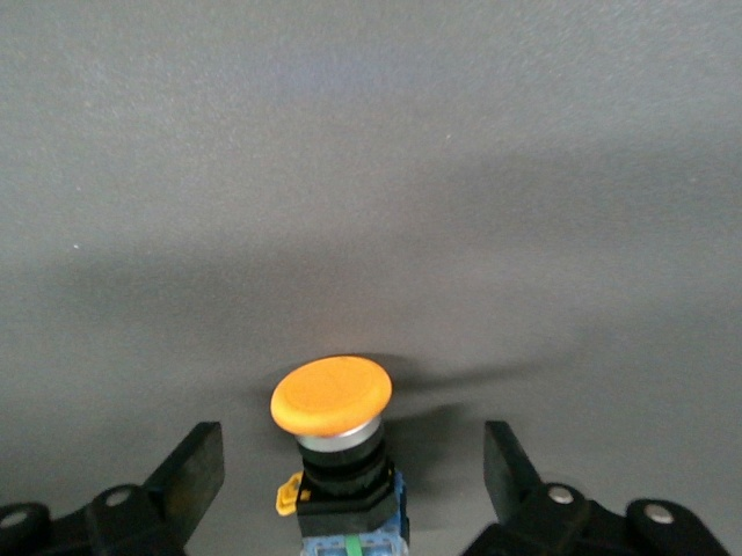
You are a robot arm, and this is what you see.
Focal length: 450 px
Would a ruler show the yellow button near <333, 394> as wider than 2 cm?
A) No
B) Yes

B

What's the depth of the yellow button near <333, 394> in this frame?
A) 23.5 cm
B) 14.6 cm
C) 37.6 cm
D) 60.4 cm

B

